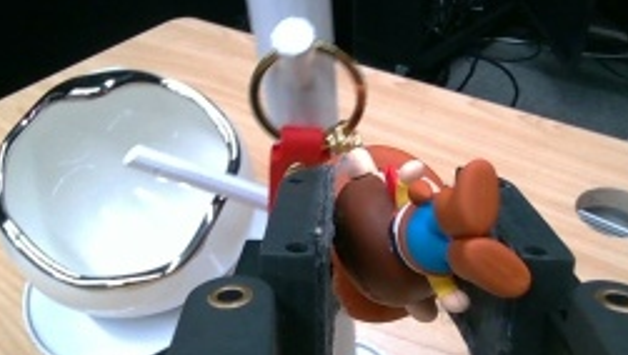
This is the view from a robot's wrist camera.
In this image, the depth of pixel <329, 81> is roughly thirteen centimetres.
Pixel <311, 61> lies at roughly thirteen centimetres from the camera.
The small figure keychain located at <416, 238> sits nine centimetres from the camera.
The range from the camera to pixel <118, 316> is twenty-eight centimetres.
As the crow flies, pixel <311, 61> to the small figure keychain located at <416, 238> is six centimetres.
